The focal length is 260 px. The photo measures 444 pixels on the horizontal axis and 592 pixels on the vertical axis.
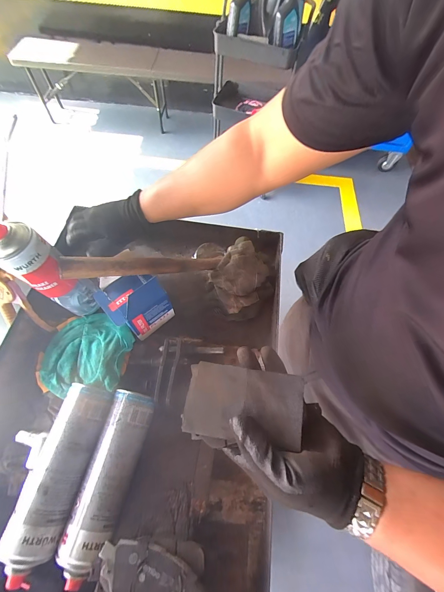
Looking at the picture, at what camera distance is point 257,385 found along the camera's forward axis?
0.904 feet

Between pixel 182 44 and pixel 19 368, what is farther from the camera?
pixel 182 44

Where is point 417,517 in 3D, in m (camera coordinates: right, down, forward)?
(0.161, 0.182, 0.217)

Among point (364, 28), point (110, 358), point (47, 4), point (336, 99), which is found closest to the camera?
point (364, 28)

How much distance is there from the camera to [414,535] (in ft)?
0.692

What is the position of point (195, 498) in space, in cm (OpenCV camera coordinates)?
(-3.5, 26.7, 34.9)

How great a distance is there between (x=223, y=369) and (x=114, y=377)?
233 millimetres

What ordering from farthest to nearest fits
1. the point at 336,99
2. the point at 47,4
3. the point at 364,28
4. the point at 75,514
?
the point at 47,4, the point at 75,514, the point at 336,99, the point at 364,28

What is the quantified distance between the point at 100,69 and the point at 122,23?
321 millimetres

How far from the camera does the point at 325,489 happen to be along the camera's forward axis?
0.221m

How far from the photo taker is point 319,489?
0.720ft

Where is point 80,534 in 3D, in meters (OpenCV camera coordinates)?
(-0.166, 0.281, 0.311)

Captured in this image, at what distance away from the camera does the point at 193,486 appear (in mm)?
355

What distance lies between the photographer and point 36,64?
1.676m

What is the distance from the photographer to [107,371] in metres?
0.427

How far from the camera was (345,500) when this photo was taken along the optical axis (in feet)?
0.737

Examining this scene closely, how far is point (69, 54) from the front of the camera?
1655mm

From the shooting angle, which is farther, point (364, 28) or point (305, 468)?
point (305, 468)

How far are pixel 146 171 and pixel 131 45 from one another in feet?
2.990

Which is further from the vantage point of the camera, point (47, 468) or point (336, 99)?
point (47, 468)

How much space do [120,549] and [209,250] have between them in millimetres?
486

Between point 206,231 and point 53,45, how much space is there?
2028 millimetres

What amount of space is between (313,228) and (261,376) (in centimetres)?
156.3
